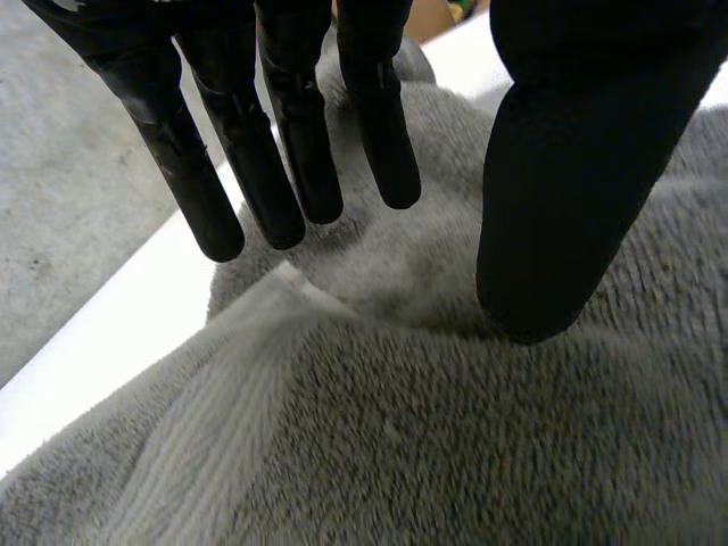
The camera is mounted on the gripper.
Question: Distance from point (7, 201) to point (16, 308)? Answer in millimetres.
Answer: Approximately 135 millimetres.

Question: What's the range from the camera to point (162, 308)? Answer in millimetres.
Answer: Approximately 405 millimetres.

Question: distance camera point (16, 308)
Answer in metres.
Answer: It's 0.54 metres away.

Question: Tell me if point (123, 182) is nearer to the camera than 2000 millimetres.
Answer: yes

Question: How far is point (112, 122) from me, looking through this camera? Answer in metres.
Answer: Looks like 0.68 metres.

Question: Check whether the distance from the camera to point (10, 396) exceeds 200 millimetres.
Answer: yes

